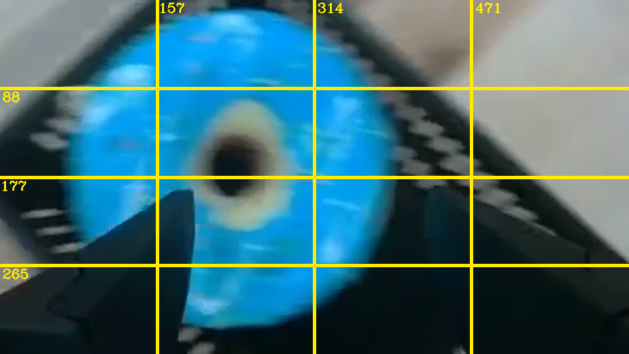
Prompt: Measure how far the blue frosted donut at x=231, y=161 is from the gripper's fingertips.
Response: 0.032 m

